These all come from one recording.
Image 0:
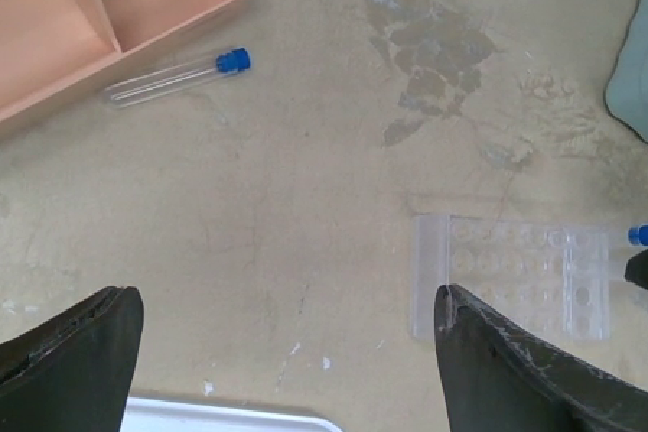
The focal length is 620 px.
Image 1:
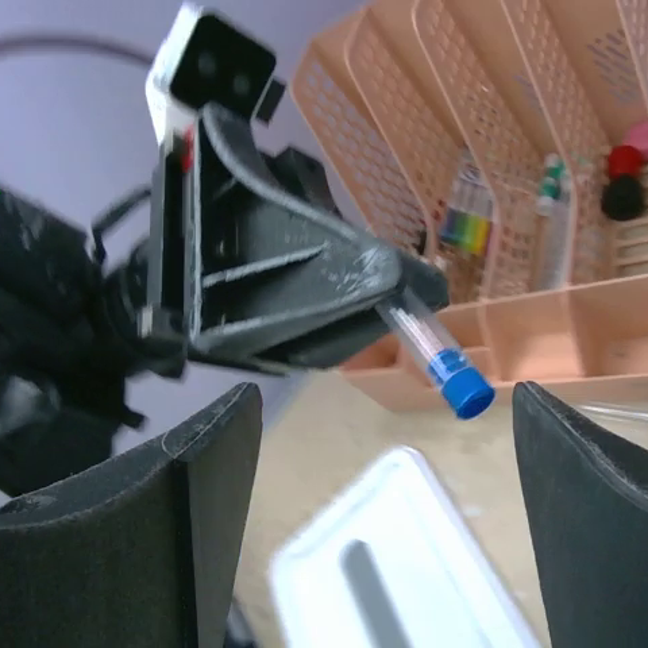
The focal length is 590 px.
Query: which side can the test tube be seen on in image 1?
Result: Right.
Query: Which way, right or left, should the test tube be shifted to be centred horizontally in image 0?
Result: Right.
